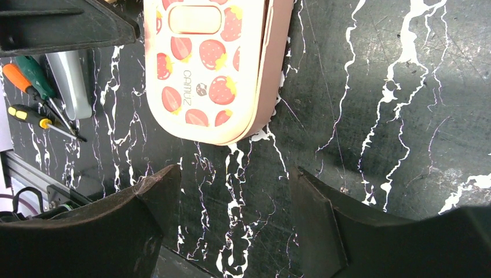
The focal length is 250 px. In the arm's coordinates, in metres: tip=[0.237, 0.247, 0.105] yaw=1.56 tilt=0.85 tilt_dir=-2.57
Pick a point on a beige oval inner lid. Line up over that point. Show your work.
Beige oval inner lid: pixel (193, 19)
Going straight down, the gripper lands at: (289, 144)
Error right in the picture: about -0.055 m
Error up in the picture: about 0.098 m
Picture right, in the arm's axes = (cos(yaw), sin(yaw)) = (cos(1.56), sin(1.56)) = (0.011, 1.000)
Picture up, in the arm's axes = (-sin(yaw), cos(yaw)) = (-1.000, 0.011)
Move = error right * picture right + error up * picture up = -0.055 * (0.011, 1.000) + 0.098 * (-1.000, 0.011) = (-0.099, -0.054) m
Target = tip + move = (0.237, 0.247) + (-0.099, -0.054) = (0.138, 0.193) m
Distance to move = sqrt((-0.099)^2 + (-0.054)^2) = 0.113 m
Lined up already (within 0.02 m)? 0.113 >= 0.02, so no
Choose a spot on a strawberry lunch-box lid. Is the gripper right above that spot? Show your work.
Strawberry lunch-box lid: pixel (203, 33)
Going straight down, the gripper lands at: (289, 144)
Error right in the picture: about -0.048 m
Error up in the picture: about 0.088 m
Picture right, in the arm's axes = (cos(yaw), sin(yaw)) = (cos(1.56), sin(1.56)) = (0.011, 1.000)
Picture up, in the arm's axes = (-sin(yaw), cos(yaw)) = (-1.000, 0.011)
Move = error right * picture right + error up * picture up = -0.048 * (0.011, 1.000) + 0.088 * (-1.000, 0.011) = (-0.089, -0.047) m
Target = tip + move = (0.237, 0.247) + (-0.089, -0.047) = (0.148, 0.200) m
Distance to move = sqrt((-0.089)^2 + (-0.047)^2) = 0.101 m
Lined up (within 0.02 m)? 0.101 >= 0.02, so no
